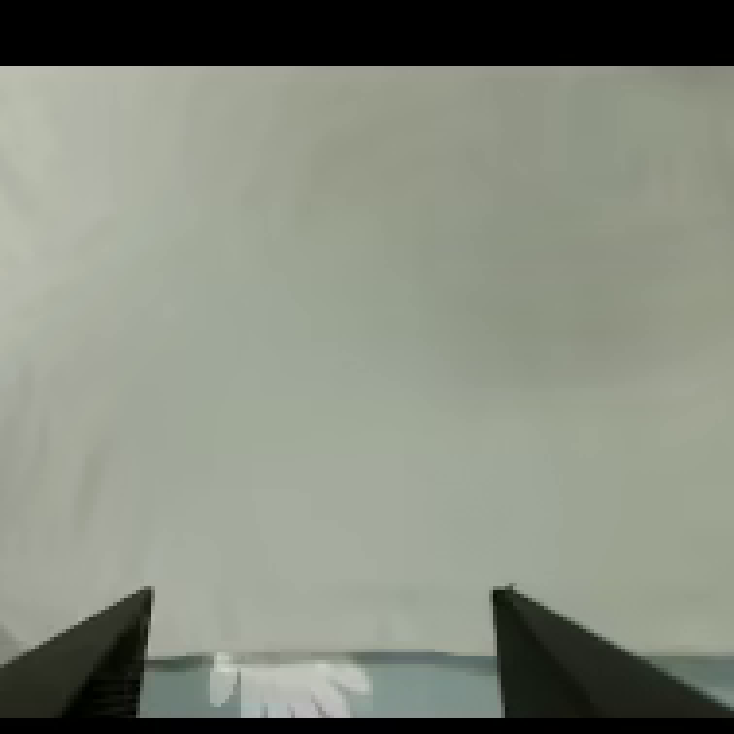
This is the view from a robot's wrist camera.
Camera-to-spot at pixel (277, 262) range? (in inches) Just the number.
12.9

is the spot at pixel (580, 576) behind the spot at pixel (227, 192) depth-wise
no

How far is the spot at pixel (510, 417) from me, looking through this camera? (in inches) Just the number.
10.9

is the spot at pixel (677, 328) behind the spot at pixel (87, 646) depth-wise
yes

